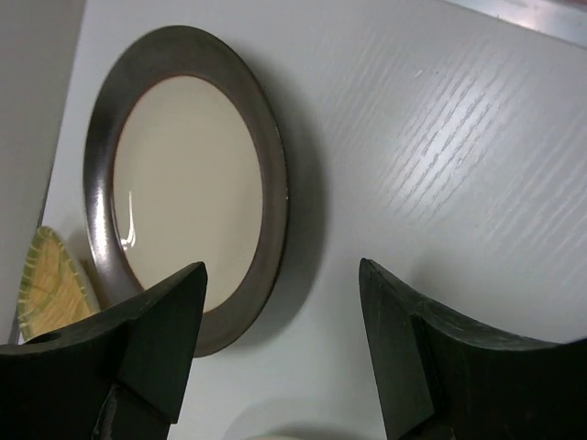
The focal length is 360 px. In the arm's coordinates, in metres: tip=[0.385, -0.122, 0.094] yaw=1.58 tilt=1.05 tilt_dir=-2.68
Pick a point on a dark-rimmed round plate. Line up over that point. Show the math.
Dark-rimmed round plate: at (174, 50)
Going straight down, the gripper lands at: (361, 257)
Gap right in the image ≈ -0.128 m
Gap up in the image ≈ 0.145 m
Image right, in the arm's axes = (cos(yaw), sin(yaw)) = (cos(1.58), sin(1.58)) = (-0.009, 1.000)
Image up, in the arm's axes = (-sin(yaw), cos(yaw)) = (-1.000, -0.009)
Move = gap right · image right + gap up · image up = -0.128 · (-0.009, 1.000) + 0.145 · (-1.000, -0.009) = (-0.144, -0.129) m
Goal = tip + move = (0.385, -0.122) + (-0.144, -0.129) = (0.241, -0.251) m
Length of the move = √((-0.144)² + (-0.129)²) = 0.193 m
Lined up already (within 0.02 m)? 0.193 ≥ 0.02, so no
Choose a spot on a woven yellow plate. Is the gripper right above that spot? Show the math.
Woven yellow plate: at (56, 293)
Going straight down, the gripper lands at: (361, 257)
Gap right in the image ≈ -0.349 m
Gap up in the image ≈ -0.051 m
Image right, in the arm's axes = (cos(yaw), sin(yaw)) = (cos(1.58), sin(1.58)) = (-0.009, 1.000)
Image up, in the arm's axes = (-sin(yaw), cos(yaw)) = (-1.000, -0.009)
Move = gap right · image right + gap up · image up = -0.349 · (-0.009, 1.000) + (-0.051) · (-1.000, -0.009) = (0.054, -0.349) m
Goal = tip + move = (0.385, -0.122) + (0.054, -0.349) = (0.439, -0.471) m
Length of the move = √(0.054² + (-0.349)²) = 0.353 m
Lined up (within 0.02 m)? 0.353 ≥ 0.02, so no
